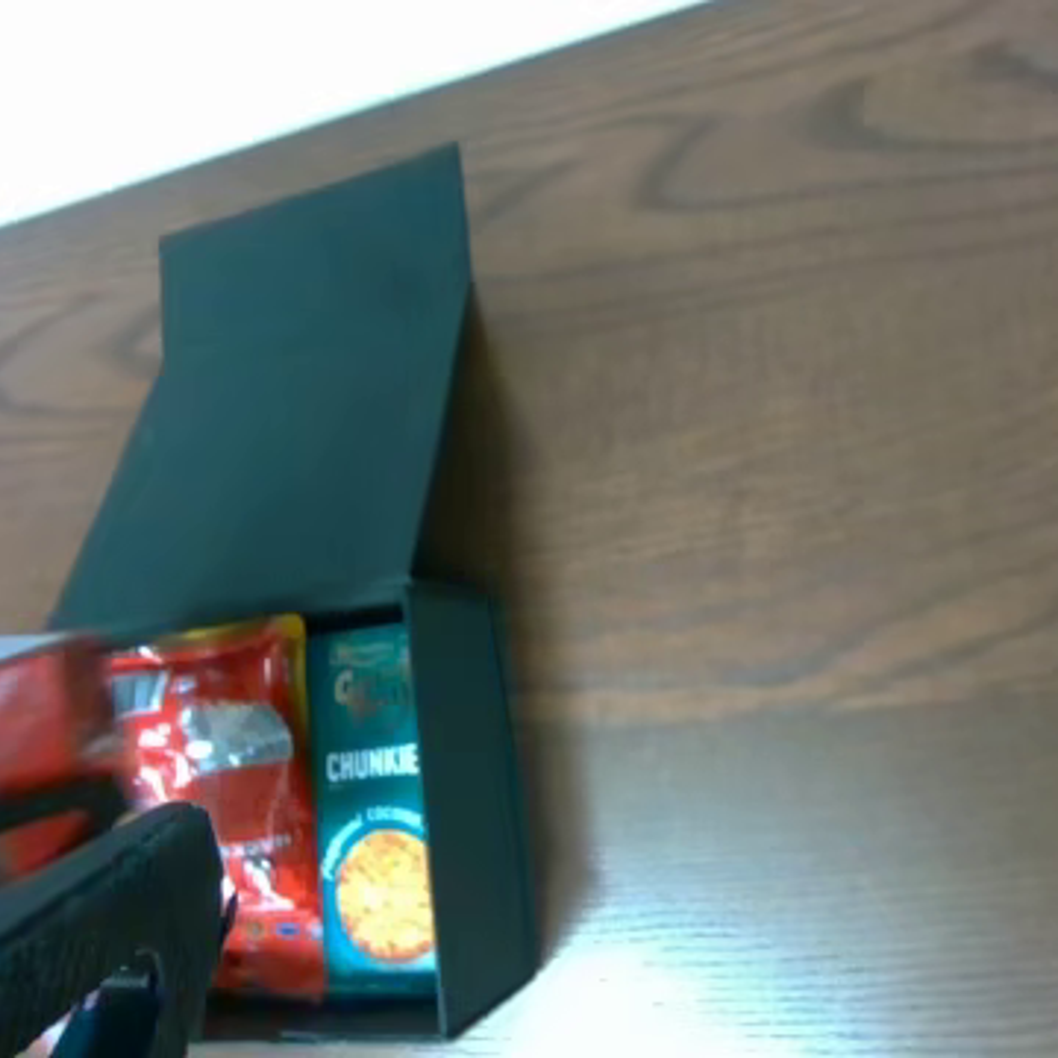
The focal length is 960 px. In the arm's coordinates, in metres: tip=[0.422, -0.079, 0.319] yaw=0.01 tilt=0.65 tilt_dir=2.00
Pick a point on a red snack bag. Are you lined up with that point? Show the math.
Red snack bag: at (210, 686)
Where the gripper would land if it went straight down: (896, 721)
Gap right in the image ≈ -0.299 m
Gap up in the image ≈ 0.013 m
Image right, in the arm's axes = (cos(yaw), sin(yaw)) = (cos(0.01), sin(0.01)) = (1.000, 0.010)
Image up, in the arm's axes = (-sin(yaw), cos(yaw)) = (-0.010, 1.000)
Move = gap right × image right + gap up × image up = -0.299 × (1.000, 0.010) + 0.013 × (-0.010, 1.000) = (-0.299, 0.010) m
Goal = tip + move = (0.422, -0.079) + (-0.299, 0.010) = (0.123, -0.069) m
Length of the move = √((-0.299)² + 0.010²) = 0.299 m
Lined up (within 0.02 m)? 0.299 ≥ 0.02, so no
